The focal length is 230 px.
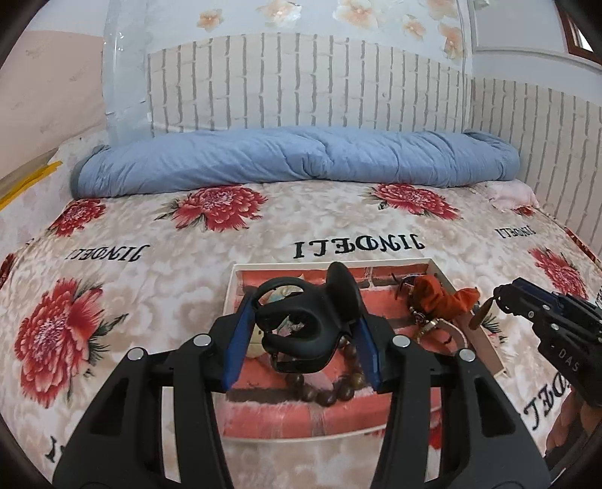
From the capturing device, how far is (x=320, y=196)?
2.077ft

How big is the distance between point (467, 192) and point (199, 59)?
1.318 meters

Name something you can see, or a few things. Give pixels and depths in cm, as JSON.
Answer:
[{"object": "black clip", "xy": [304, 327], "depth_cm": 9.2}]

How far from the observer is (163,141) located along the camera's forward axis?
694 millimetres

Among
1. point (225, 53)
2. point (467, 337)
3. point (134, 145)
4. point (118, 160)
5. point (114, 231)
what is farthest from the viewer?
point (225, 53)

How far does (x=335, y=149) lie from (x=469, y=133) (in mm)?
863

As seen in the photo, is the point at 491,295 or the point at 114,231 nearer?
the point at 491,295

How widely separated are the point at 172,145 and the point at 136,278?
1.797 feet

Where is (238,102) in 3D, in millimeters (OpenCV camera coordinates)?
(-289, -636, 914)

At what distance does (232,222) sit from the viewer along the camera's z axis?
50.3cm

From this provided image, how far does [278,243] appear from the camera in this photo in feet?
1.434

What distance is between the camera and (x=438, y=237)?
466 millimetres

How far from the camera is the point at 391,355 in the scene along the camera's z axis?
0.070 meters

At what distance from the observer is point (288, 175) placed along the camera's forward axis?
70.7cm

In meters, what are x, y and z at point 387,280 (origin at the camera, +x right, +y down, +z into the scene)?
(0.140, 0.067, 0.355)

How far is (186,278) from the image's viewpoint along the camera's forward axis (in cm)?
34.1

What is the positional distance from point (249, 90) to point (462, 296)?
3.589 feet

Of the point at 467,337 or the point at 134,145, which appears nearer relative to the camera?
the point at 467,337
